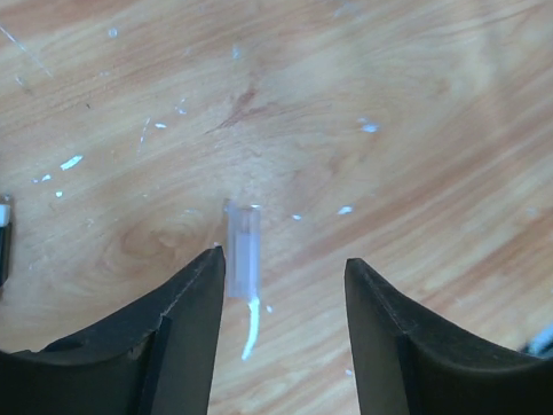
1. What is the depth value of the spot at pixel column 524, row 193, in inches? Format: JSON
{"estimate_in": 10.3}
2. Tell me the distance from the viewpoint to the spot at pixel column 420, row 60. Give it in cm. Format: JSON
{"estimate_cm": 22.9}
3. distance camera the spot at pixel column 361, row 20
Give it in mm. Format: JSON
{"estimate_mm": 216}
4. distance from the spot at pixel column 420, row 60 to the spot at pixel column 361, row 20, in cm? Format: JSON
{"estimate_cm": 3.9}
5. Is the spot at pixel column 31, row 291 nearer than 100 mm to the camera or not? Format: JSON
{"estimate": false}
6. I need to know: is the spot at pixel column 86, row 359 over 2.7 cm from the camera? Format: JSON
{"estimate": true}
